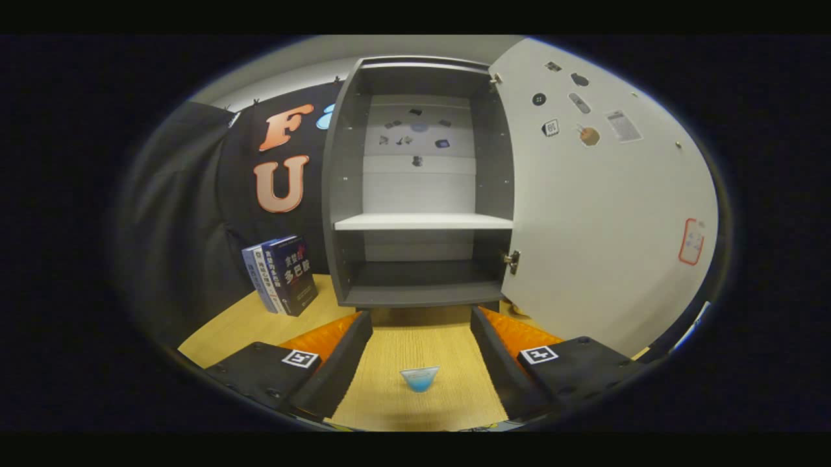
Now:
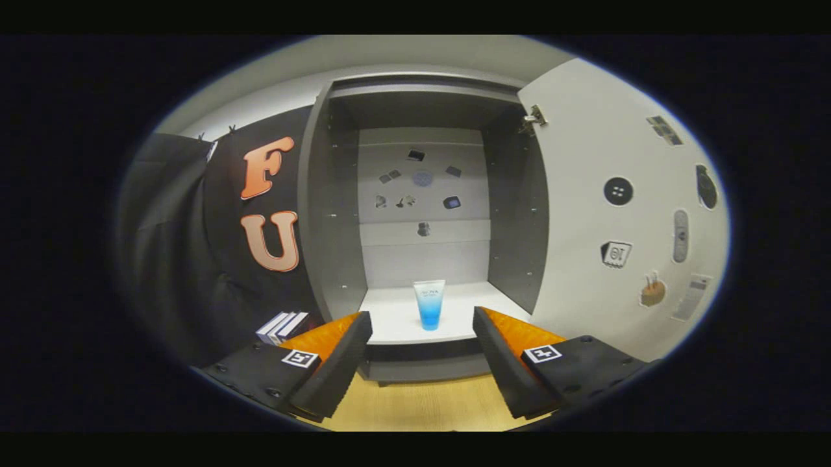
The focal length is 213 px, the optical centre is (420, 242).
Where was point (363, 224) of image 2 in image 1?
[366, 156]
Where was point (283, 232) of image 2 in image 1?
[293, 173]
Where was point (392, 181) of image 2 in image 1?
[394, 127]
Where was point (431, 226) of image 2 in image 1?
[424, 159]
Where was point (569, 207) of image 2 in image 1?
[522, 119]
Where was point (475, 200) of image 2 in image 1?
[462, 144]
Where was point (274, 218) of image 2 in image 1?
[287, 162]
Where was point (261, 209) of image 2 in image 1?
[276, 157]
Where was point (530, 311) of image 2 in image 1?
[509, 221]
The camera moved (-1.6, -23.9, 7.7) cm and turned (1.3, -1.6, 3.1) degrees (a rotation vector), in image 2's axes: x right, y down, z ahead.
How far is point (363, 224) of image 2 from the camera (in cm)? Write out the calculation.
In image 1: (366, 156)
Lens distortion: too large to triangulate
Depth ≈ 57.0 cm
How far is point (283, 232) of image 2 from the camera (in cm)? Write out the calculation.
In image 1: (293, 173)
Lens distortion: too large to triangulate
Depth ≈ 69.4 cm
